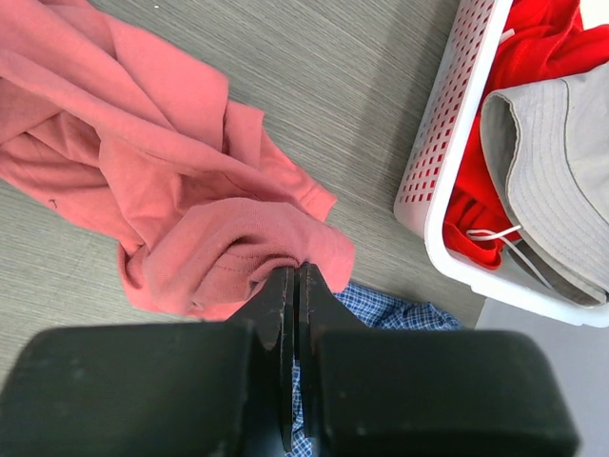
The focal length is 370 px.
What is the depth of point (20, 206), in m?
0.25
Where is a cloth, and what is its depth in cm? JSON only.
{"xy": [124, 132], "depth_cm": 21.3}
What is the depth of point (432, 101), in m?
0.34
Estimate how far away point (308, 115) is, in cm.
32.2
